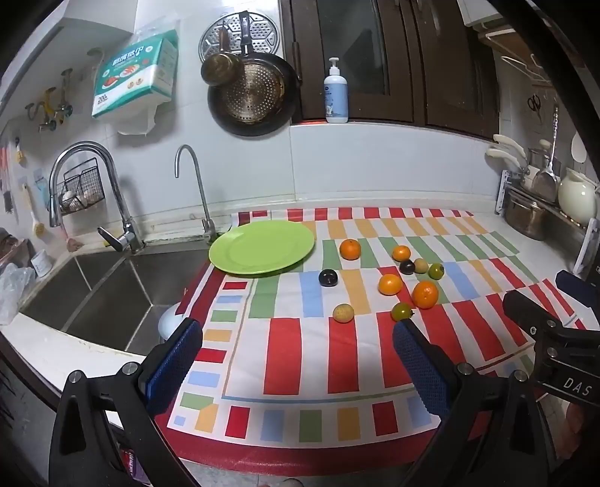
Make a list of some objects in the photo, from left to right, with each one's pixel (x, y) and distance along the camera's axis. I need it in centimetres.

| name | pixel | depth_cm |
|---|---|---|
| silver faucet | [208, 224] | 54.7 |
| green plate | [258, 247] | 48.4 |
| black frying pan | [264, 97] | 43.6 |
| orange tangerine | [350, 249] | 41.3 |
| orange tangerine | [389, 284] | 32.3 |
| orange tangerine | [400, 253] | 39.6 |
| green tomato | [401, 310] | 27.5 |
| orange tangerine | [425, 295] | 28.5 |
| green tomato | [436, 271] | 34.1 |

